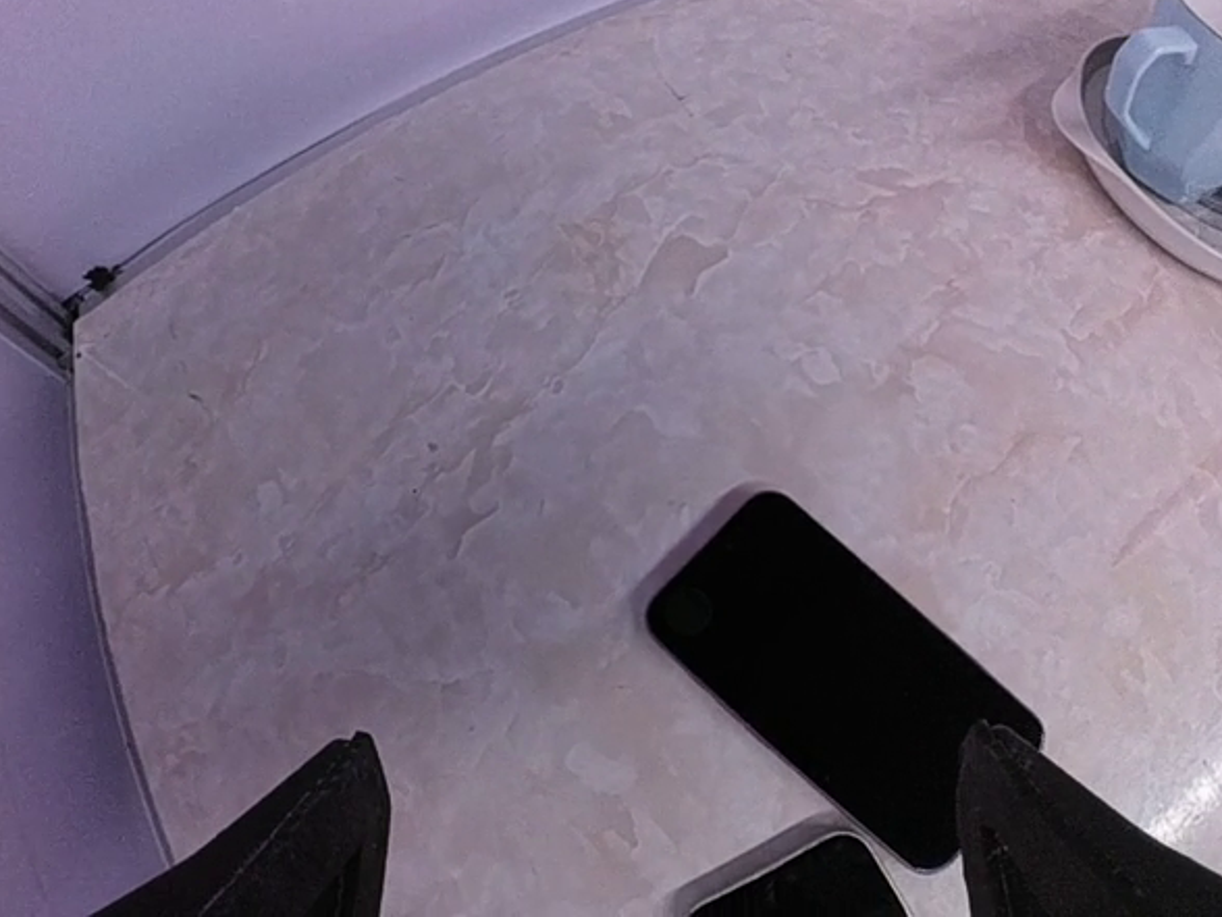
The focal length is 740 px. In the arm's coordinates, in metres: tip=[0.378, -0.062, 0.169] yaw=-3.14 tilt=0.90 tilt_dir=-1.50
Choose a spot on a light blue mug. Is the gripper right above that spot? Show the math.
Light blue mug: pixel (1204, 84)
Going straight down, the gripper lands at: (709, 760)
Error right in the image ≈ 0.233 m
Error up in the image ≈ 0.231 m
Image right, in the arm's axes = (cos(yaw), sin(yaw)) = (cos(-3.14), sin(-3.14)) = (-1.000, -0.002)
Image up, in the arm's axes = (-sin(yaw), cos(yaw)) = (0.002, -1.000)
Move = error right × image right + error up × image up = 0.233 × (-1.000, -0.002) + 0.231 × (0.002, -1.000) = (-0.233, -0.231) m
Target = tip + move = (0.378, -0.062) + (-0.233, -0.231) = (0.145, -0.293) m
Length of the move = √((-0.233)² + (-0.231)²) = 0.328 m
Lined up (within 0.02 m)? 0.328 ≥ 0.02, so no
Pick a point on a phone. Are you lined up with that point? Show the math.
Phone: pixel (807, 645)
Going straight down, the gripper lands at: (709, 760)
Error right in the image ≈ 0.036 m
Error up in the image ≈ 0.039 m
Image right, in the arm's axes = (cos(yaw), sin(yaw)) = (cos(-3.14), sin(-3.14)) = (-1.000, -0.002)
Image up, in the arm's axes = (-sin(yaw), cos(yaw)) = (0.002, -1.000)
Move = error right × image right + error up × image up = 0.036 × (-1.000, -0.002) + 0.039 × (0.002, -1.000) = (-0.036, -0.039) m
Target = tip + move = (0.378, -0.062) + (-0.036, -0.039) = (0.342, -0.101) m
Length of the move = √((-0.036)² + (-0.039)²) = 0.053 m
Lined up (within 0.02 m)? 0.053 ≥ 0.02, so no
